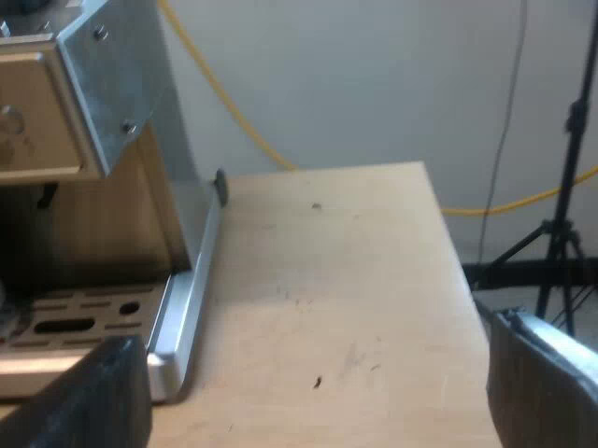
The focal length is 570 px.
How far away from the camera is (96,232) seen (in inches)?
21.97

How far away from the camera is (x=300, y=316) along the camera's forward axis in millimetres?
592

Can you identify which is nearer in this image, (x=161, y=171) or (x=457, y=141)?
(x=161, y=171)

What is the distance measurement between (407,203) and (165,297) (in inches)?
13.68

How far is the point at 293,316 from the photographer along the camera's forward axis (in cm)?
59.2

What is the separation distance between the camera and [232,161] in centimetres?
134.4

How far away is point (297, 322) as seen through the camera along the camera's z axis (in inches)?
23.06

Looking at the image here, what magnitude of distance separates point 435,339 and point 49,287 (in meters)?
0.385

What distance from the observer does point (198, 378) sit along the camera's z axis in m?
0.537

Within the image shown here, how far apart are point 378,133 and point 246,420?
3.037 feet

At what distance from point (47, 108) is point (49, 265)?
0.841 feet

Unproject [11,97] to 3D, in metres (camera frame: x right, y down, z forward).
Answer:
(-0.188, -0.087, 0.365)

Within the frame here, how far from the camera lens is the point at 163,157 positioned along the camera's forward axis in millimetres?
529

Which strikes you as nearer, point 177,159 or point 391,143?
point 177,159

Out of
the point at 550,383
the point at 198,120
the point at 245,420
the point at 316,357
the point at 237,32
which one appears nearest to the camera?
the point at 550,383

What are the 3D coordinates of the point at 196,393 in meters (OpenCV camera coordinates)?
(-0.101, 0.145, 0.522)

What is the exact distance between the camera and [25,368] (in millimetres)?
494

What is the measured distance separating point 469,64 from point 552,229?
387 millimetres

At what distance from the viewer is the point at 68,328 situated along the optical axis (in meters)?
0.531

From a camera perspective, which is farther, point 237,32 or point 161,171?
point 237,32

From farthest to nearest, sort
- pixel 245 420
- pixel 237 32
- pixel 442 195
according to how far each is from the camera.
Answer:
1. pixel 442 195
2. pixel 237 32
3. pixel 245 420

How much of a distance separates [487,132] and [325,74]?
0.396 meters

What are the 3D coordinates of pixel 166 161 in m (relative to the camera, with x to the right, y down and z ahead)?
(-0.132, -0.068, 0.537)
